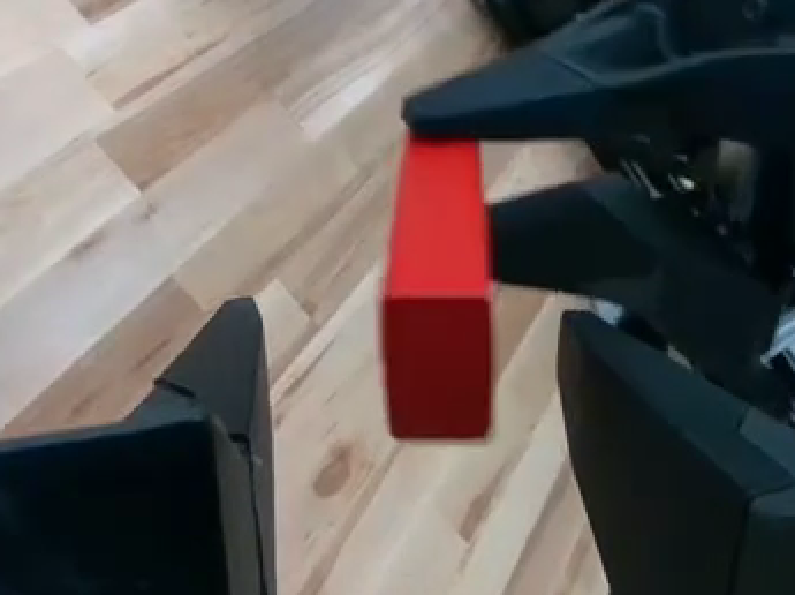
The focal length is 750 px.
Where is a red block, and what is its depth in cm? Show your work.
Pixel: (438, 277)
Edges: (385, 288), (489, 288)
Apparent size = 489 - 385 = 104 px
Real size ≈ 1.8 cm
Depth = focal length * real size / apparent size = 750 * 1.8 / 104 = 13.0 cm
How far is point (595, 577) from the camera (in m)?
0.56
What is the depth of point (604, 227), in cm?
19.6
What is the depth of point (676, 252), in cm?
18.4
